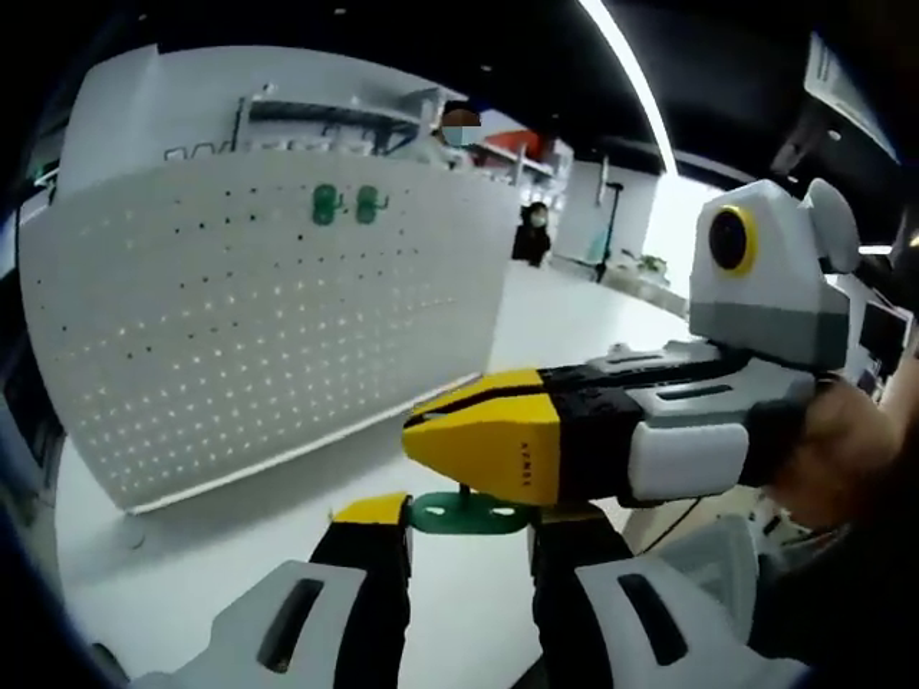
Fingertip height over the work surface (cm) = 22
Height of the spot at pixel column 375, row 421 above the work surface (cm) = 0
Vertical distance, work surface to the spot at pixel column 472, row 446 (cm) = 27
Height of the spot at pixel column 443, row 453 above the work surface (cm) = 26
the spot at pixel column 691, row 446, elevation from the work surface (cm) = 29
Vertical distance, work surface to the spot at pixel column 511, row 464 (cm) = 27
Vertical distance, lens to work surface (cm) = 33
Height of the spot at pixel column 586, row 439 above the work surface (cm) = 28
